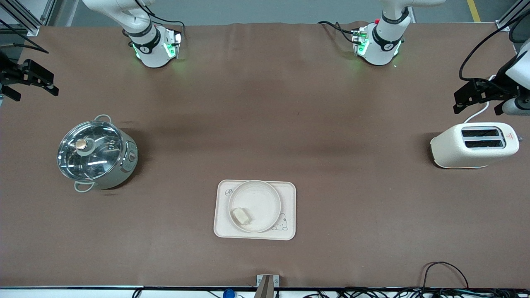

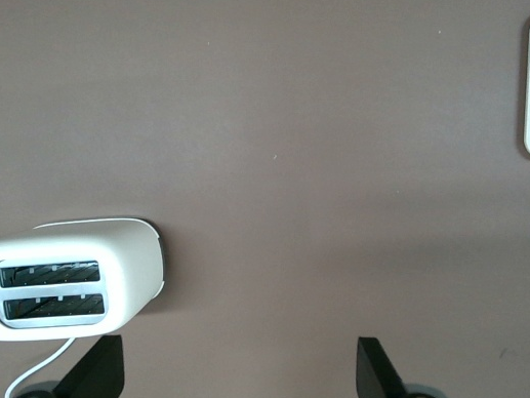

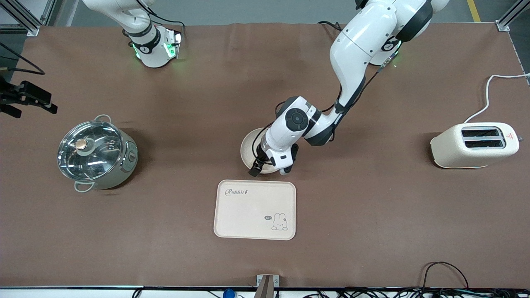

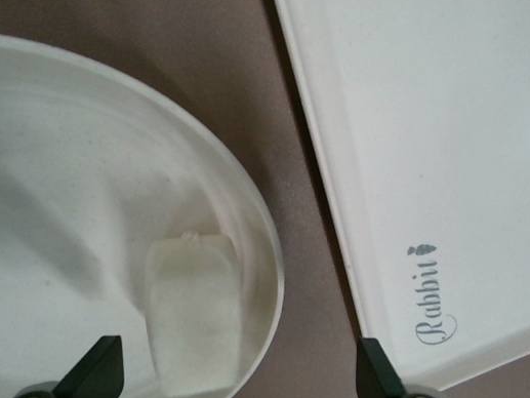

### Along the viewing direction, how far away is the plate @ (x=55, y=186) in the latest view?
15.4 centimeters

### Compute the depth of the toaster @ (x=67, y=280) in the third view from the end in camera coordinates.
50.9 centimeters

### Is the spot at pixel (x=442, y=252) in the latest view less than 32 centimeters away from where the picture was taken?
yes

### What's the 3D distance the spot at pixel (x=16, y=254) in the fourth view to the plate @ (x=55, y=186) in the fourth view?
3.6 centimeters

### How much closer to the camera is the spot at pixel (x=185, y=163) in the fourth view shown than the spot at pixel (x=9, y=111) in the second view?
46.3 centimeters

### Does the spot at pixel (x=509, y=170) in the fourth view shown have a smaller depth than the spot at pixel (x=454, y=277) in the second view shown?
yes

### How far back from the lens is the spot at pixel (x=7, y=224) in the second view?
64.0 centimeters

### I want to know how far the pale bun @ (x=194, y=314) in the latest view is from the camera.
15.5 centimeters

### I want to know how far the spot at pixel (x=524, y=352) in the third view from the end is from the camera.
62.9 centimeters

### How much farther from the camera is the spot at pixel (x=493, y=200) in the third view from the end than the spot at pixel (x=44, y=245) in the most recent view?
44.7 centimeters

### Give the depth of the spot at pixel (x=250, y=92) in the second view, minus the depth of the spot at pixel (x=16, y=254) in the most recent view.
44.6 centimeters

